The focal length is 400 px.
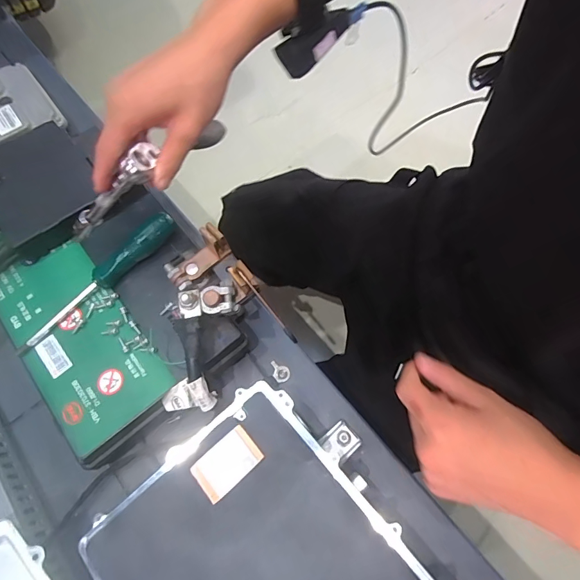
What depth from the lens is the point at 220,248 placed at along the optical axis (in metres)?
0.406

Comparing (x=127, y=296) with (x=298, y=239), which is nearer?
(x=127, y=296)

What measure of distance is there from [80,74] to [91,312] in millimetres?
1058

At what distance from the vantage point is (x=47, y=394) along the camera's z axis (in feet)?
1.245

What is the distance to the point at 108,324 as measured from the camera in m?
0.398

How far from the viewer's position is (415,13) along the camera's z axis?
96.1cm

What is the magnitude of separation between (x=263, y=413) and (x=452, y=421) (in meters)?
0.159

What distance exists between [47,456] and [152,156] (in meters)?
0.329

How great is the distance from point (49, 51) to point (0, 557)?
132.1cm

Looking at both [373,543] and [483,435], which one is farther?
[373,543]

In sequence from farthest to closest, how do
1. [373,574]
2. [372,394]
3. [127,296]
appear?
[372,394]
[127,296]
[373,574]

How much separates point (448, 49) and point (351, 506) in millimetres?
1155

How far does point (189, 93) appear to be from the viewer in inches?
11.46

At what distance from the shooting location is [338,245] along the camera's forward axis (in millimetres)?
529

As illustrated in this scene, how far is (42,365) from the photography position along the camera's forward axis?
39.0cm

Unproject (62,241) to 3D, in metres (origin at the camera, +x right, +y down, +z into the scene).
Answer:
(-0.251, -0.054, 0.442)

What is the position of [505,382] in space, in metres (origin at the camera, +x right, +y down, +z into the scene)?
(0.206, 0.088, 0.374)

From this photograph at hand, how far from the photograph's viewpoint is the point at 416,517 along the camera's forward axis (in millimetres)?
379

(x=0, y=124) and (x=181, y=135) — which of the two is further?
(x=0, y=124)

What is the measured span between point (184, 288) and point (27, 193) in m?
0.212

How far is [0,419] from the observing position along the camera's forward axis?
432 mm

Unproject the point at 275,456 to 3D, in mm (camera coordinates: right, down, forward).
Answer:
(-11, 138, 330)

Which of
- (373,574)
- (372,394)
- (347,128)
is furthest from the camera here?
(347,128)
